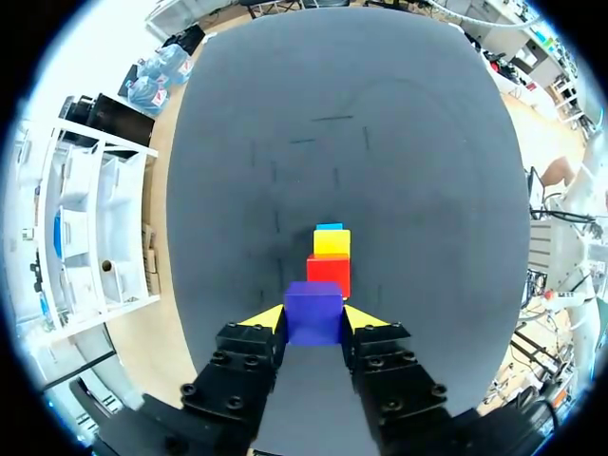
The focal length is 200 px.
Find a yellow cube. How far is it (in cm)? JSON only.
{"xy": [328, 241], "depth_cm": 16.9}
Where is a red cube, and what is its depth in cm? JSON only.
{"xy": [326, 266], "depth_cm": 14.0}
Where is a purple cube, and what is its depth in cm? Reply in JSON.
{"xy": [315, 332], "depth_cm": 8.9}
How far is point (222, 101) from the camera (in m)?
0.28
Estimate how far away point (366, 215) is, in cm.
25.0
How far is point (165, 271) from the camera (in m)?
1.12
